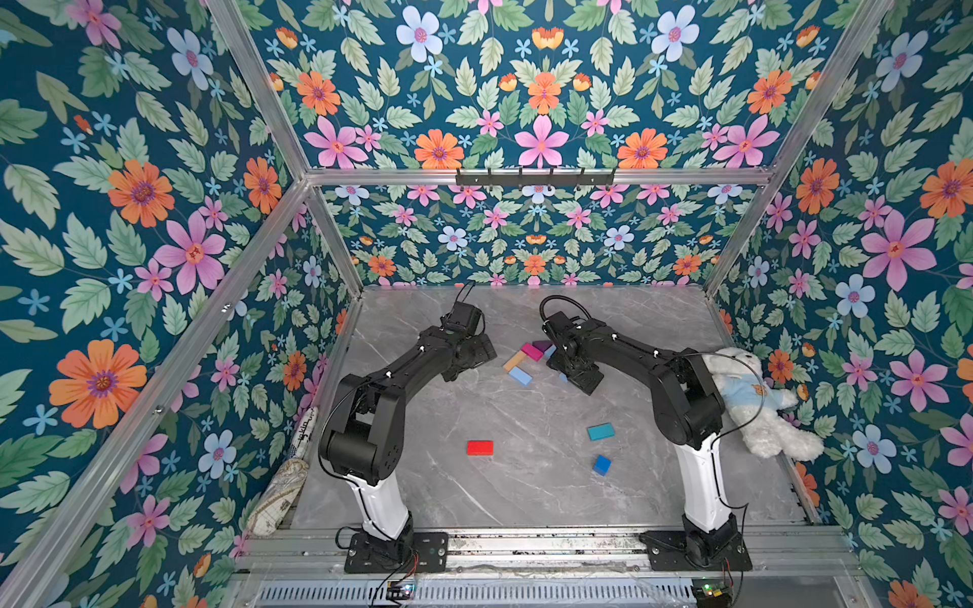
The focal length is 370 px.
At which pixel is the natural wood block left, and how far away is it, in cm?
(520, 356), 104.6 cm
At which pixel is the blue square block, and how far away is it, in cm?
(602, 464), 86.0 cm
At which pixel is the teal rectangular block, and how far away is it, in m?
(602, 431), 0.919 m
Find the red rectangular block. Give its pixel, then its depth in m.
(473, 448), 0.903 m
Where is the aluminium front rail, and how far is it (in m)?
(261, 549), 0.773 m
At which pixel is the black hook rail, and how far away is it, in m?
(488, 179), 0.931 m
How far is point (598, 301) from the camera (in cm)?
119.6
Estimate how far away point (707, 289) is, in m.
1.250
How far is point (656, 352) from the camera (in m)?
0.602
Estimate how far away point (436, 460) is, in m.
0.876
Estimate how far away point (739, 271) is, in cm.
112.6
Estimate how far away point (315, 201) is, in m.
0.980
